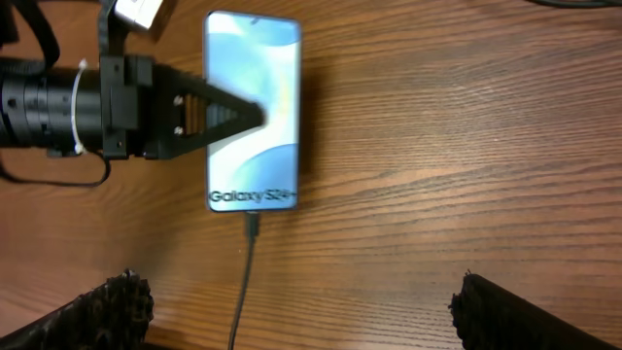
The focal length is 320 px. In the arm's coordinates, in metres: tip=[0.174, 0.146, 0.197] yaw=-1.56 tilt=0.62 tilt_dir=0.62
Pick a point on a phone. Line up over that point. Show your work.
Phone: pixel (251, 54)
Spot straight below the gripper: (397, 227)
Error right in the image: about -0.097 m
Error up in the image: about 0.138 m
Image right, in the arm's axes = (cos(yaw), sin(yaw)) = (cos(-1.56), sin(-1.56)) = (0.011, -1.000)
Image up, in the arm's axes = (-sin(yaw), cos(yaw)) = (1.000, 0.011)
Move = error right * image right + error up * image up = -0.097 * (0.011, -1.000) + 0.138 * (1.000, 0.011) = (0.137, 0.099) m
New position = tip + move = (0.174, 0.146) + (0.137, 0.099) = (0.311, 0.245) m
Distance to move = sqrt(0.137^2 + 0.099^2) = 0.169 m
Lined up already (within 0.02 m)? 0.169 >= 0.02, so no
